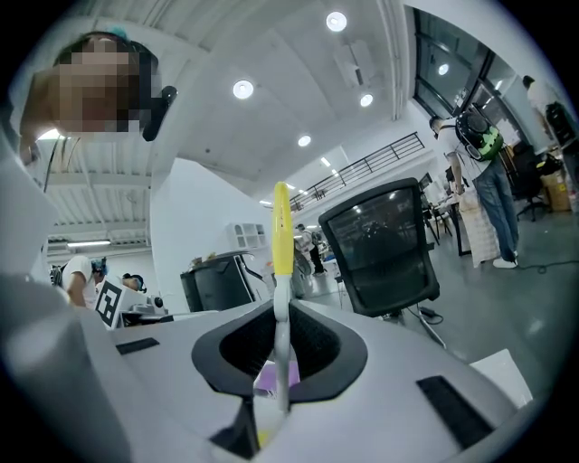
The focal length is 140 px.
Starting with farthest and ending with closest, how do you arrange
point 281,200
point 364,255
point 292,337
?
point 364,255
point 281,200
point 292,337

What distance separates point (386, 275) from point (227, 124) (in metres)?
5.133

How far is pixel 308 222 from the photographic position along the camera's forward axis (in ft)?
19.393

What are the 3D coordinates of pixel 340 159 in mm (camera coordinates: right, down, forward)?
(2253, -3068, 5181)

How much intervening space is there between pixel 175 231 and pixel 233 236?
1178 mm

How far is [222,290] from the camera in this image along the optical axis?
110.0 centimetres

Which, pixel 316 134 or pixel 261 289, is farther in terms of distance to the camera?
pixel 316 134

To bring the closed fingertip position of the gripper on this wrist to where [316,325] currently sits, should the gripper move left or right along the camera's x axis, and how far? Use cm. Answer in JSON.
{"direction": "right", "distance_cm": 2.3}

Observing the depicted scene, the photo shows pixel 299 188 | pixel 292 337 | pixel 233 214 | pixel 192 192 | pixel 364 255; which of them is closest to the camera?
pixel 292 337

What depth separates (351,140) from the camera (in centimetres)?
473.6

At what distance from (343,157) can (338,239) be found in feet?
19.338

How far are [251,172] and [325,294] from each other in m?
5.898

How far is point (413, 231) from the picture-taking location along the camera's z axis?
1.622 feet

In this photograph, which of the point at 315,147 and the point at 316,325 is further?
the point at 315,147

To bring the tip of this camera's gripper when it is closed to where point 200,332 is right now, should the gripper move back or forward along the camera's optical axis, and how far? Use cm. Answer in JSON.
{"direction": "back", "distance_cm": 5.6}

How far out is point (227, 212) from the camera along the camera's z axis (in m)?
2.987

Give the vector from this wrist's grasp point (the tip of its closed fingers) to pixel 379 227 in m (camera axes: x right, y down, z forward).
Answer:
(0.410, -0.072, 0.425)

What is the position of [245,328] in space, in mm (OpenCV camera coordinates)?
(-23, 54, 65)

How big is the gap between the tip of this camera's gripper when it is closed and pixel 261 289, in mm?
1469

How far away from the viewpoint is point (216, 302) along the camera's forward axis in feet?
3.465

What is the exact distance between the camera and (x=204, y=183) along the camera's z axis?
2636 mm

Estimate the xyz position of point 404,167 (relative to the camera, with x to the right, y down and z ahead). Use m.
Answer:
(4.168, -2.277, 3.691)

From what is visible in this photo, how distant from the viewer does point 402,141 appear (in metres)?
3.650

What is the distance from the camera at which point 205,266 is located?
1.131 meters

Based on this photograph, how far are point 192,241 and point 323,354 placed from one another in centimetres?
241.5

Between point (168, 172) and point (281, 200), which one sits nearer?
point (281, 200)
